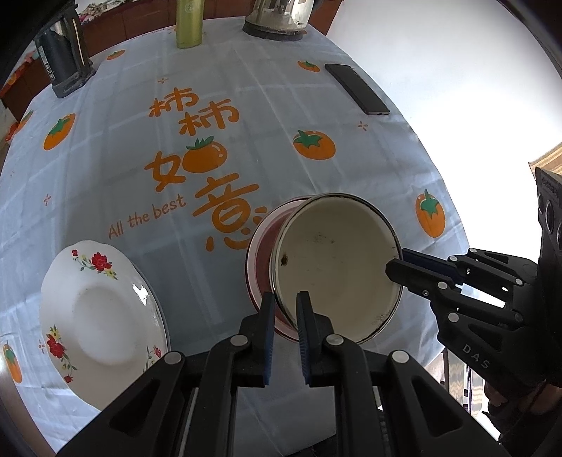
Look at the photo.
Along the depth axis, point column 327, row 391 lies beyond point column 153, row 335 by 55 mm.
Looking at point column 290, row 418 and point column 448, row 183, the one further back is point column 448, row 183.
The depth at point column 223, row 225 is 225 mm.
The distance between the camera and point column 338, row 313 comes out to 164 mm.
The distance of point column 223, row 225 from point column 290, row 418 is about 236 mm.
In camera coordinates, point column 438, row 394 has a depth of 43 mm.
